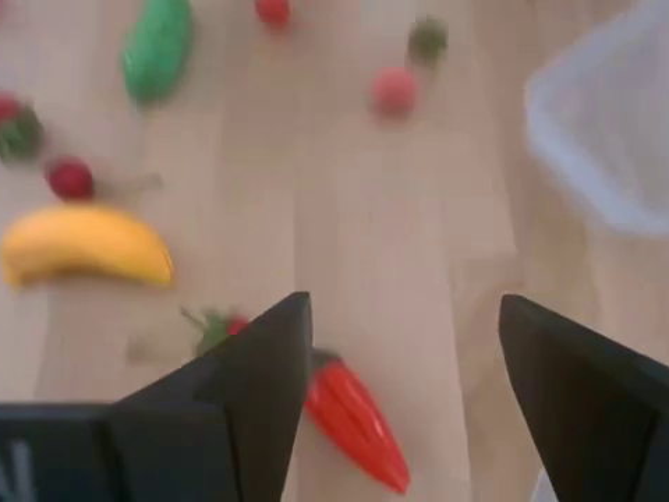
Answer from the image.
Operator: Which horizontal direction in the image must a gripper holding the red pepper seen at (342, 406) go to deliver it to the banana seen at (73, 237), right or left?
1. left 2. right
Robot: 1
Operator: To slide the red pepper seen at (342, 406) away from the banana, which way do I push it, left or right, from the camera's view?
1. right 2. left
Robot: 1
